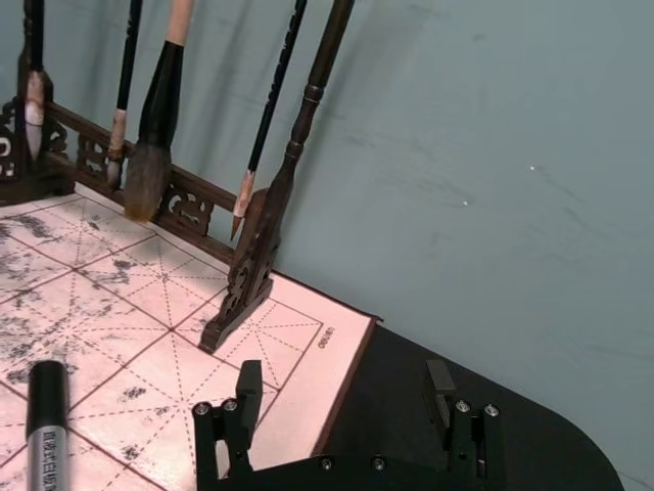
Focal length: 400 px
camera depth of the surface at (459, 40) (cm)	33
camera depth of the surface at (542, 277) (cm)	37
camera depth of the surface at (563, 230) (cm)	36
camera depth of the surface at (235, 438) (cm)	13
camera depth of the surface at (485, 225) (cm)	37
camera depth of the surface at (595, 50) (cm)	31
